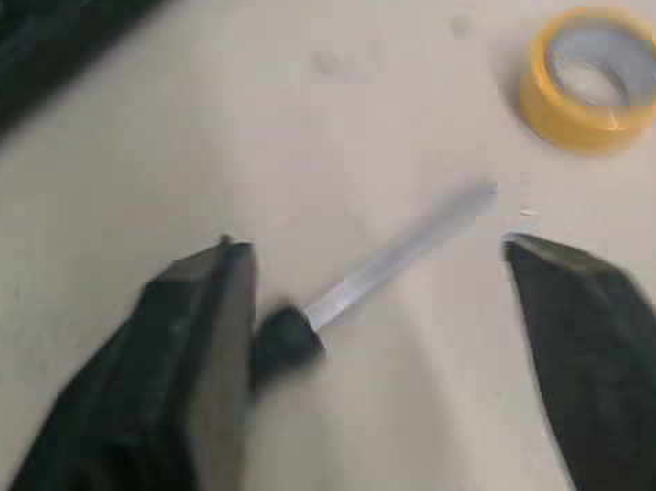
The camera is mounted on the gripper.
Q1. What's the as-the-crow-flies distance from the screwdriver seen at (286,344) to the tape roll seen at (601,41)?
A1. 13.6 centimetres

Q2. Which is closer: the screwdriver seen at (286,344), the tape roll seen at (601,41)?
A2. the screwdriver

Q3. How wide does the tape roll seen at (601,41) measure?
A3. 4.7 centimetres

